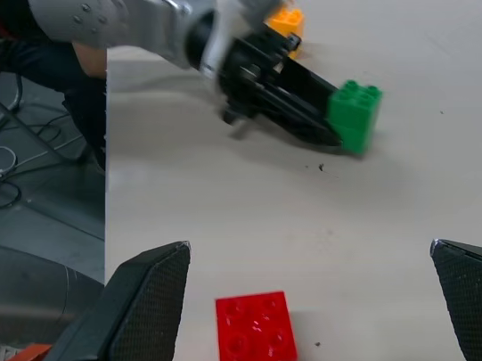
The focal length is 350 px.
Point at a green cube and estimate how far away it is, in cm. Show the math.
Pixel: (355, 113)
Endpoints: (343, 148), (359, 83)
Span in pixels = √((359 - 343)² + (148 - 83)²) = 67 px
Physical span ≈ 4.9 cm
Depth = focal length × physical span / span in pixels = 350 × 4.9 / 67 = 25.6 cm
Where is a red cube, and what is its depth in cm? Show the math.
Pixel: (257, 340)
Endpoints: (219, 347), (294, 338)
Span in pixels = √((294 - 219)² + (347 - 338)²) = 76 px
Physical span ≈ 3.0 cm
Depth = focal length × physical span / span in pixels = 350 × 3.0 / 76 = 13.8 cm
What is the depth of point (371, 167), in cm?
26.6
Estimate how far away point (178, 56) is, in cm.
27.2
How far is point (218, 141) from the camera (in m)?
0.277
